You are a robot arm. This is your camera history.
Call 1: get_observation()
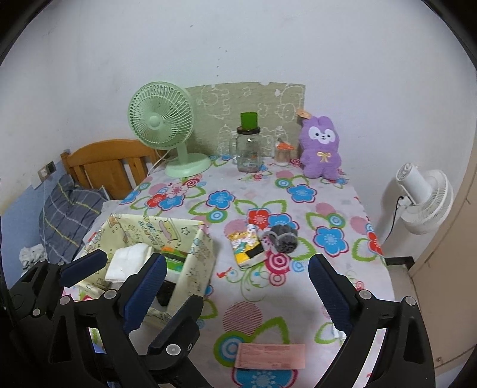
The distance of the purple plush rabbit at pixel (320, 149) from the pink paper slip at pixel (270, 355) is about 53.5 centimeters.
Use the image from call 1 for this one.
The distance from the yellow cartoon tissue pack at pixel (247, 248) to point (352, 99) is 61.8 centimeters.
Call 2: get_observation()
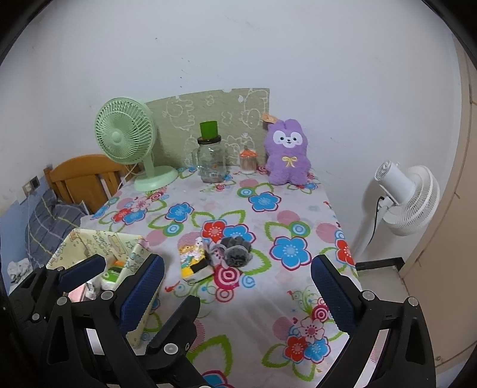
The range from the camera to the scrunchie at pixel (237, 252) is 29.3 centimeters.
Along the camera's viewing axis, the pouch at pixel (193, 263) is 28.8 centimeters out.
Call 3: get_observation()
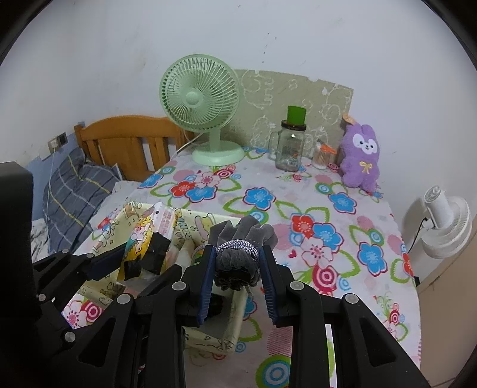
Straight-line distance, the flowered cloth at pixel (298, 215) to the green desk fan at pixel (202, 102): 34.0 centimeters.
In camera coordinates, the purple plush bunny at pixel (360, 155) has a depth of 43.4 centimeters.
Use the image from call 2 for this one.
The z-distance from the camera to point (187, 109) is 58.0 centimeters.
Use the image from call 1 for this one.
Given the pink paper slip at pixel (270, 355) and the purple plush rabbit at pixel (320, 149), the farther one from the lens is the purple plush rabbit.
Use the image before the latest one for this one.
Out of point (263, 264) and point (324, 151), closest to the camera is point (263, 264).
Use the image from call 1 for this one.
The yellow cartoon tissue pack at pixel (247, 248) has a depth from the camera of 31.2 centimeters.
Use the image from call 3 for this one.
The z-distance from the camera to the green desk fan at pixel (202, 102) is 38.0 centimeters.
